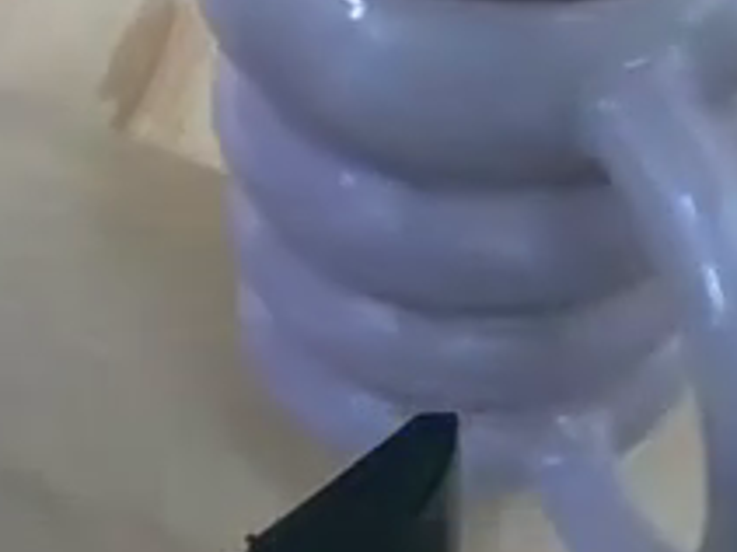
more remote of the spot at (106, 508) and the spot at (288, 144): The spot at (106, 508)
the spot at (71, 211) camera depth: 0.265 m
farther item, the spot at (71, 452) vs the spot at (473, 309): The spot at (71, 452)
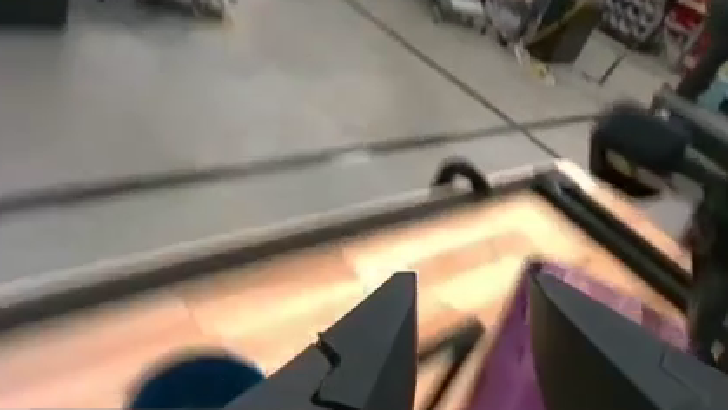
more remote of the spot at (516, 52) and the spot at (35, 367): The spot at (516, 52)
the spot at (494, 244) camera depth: 0.702 m
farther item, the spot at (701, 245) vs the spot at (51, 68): The spot at (51, 68)
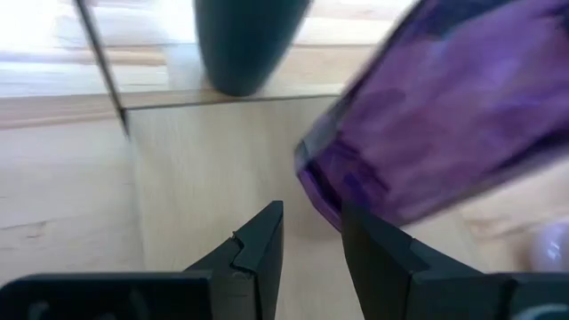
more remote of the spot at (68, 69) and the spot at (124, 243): The spot at (68, 69)
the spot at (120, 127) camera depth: 0.198 m
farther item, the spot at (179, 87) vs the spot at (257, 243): The spot at (179, 87)
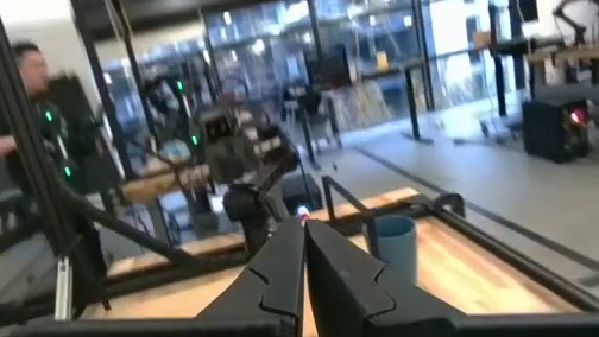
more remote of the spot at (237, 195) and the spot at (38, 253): The spot at (38, 253)
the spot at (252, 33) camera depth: 3.986 m
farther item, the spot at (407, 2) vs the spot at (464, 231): The spot at (407, 2)
